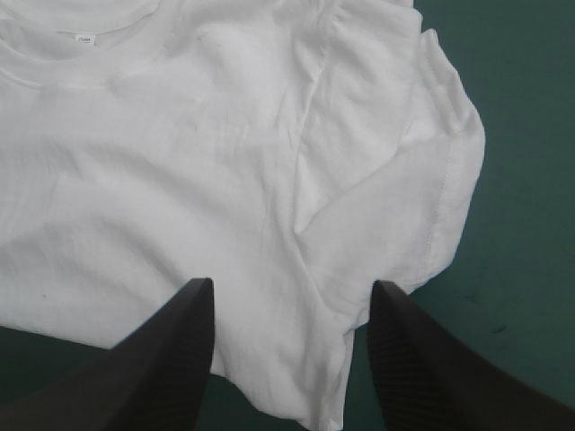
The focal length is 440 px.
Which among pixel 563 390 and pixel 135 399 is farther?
pixel 563 390

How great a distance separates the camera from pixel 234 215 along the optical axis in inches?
10.93

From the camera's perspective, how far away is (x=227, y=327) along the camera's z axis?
0.267 meters

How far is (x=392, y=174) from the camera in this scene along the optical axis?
26.6 cm

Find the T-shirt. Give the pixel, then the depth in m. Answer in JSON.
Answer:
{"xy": [180, 162], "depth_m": 0.290}

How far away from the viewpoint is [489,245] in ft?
0.833

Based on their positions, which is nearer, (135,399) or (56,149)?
(135,399)

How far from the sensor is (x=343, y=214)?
10.48 inches

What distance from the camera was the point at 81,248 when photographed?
0.297m

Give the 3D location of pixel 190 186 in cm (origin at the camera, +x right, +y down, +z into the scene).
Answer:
(-6.1, -0.5, 28.5)

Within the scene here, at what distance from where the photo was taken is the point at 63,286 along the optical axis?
297 millimetres

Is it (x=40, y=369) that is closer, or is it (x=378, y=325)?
(x=378, y=325)

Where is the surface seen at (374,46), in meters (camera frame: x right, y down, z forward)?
(0.055, -0.093, 0.277)

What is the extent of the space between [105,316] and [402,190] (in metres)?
0.204

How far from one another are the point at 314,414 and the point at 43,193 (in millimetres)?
229

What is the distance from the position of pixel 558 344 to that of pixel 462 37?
0.182 metres

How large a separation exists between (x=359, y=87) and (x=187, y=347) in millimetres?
216

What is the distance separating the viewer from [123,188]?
0.296 m
